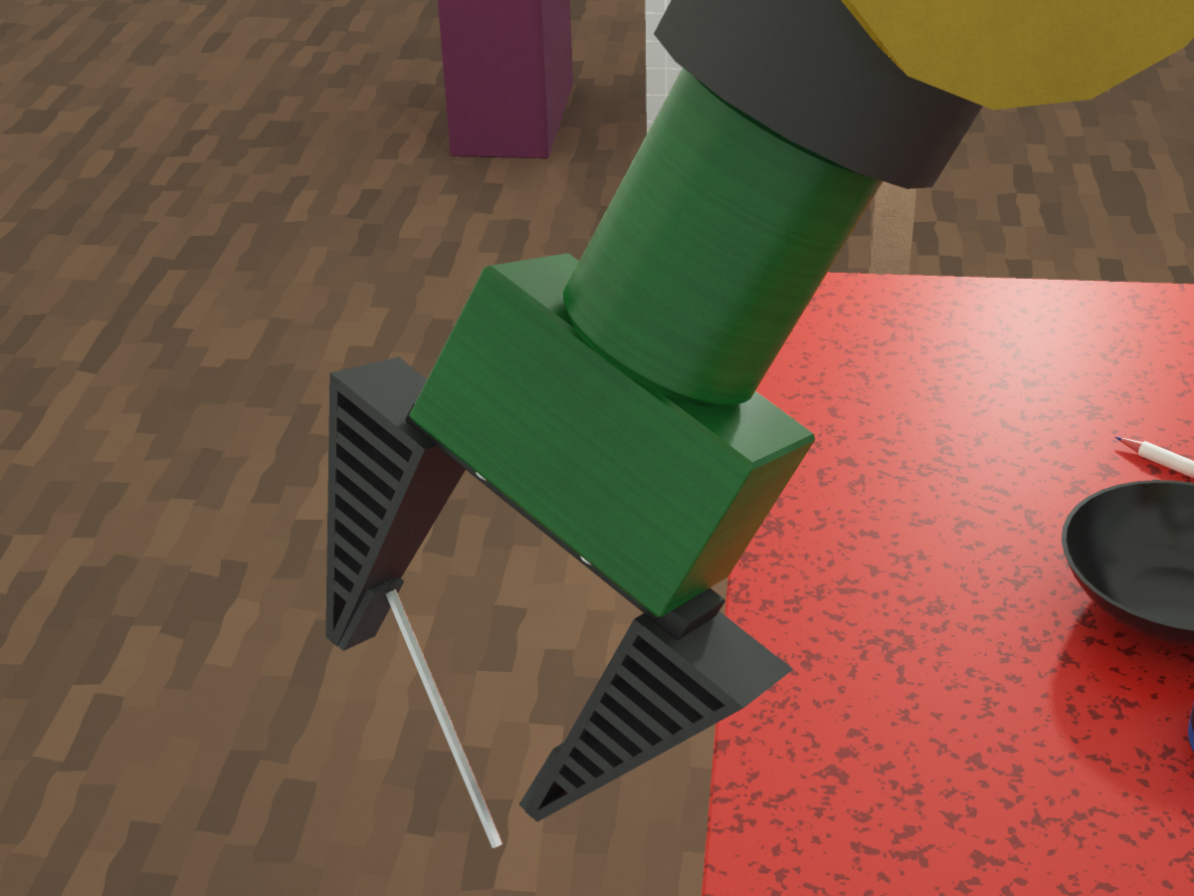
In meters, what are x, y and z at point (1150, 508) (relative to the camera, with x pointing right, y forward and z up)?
(0.360, 1.086, -0.039)

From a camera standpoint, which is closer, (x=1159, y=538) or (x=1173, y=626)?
(x=1173, y=626)

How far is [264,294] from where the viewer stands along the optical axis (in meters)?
3.10

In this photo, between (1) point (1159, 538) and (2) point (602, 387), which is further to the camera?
(1) point (1159, 538)

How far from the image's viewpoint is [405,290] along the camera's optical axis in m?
3.10

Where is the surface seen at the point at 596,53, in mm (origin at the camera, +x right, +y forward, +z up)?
(-1, 4044, 954)

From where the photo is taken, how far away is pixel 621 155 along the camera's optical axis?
3559mm

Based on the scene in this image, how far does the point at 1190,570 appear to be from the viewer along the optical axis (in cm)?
106.8

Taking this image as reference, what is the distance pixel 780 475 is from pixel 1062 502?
79.1cm

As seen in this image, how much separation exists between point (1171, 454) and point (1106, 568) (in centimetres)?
14.2

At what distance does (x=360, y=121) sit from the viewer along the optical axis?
12.280ft

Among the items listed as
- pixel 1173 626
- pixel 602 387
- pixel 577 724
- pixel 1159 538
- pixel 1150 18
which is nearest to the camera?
pixel 1150 18

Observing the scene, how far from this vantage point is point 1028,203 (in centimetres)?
332.3

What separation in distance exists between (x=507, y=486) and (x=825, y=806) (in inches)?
22.30

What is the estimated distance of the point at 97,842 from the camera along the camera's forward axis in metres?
2.00

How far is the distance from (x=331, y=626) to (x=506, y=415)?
3.62 inches

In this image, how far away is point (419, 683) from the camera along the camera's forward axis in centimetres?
221.8

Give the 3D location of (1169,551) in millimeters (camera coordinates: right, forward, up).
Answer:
(370, 1080, -67)

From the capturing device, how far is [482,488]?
257.8 centimetres

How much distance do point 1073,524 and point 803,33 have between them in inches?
30.77

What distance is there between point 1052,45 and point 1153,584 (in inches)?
31.50

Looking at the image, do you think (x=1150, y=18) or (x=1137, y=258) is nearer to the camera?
(x=1150, y=18)

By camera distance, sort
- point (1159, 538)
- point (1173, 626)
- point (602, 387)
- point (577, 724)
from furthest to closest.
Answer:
point (1159, 538) → point (1173, 626) → point (577, 724) → point (602, 387)
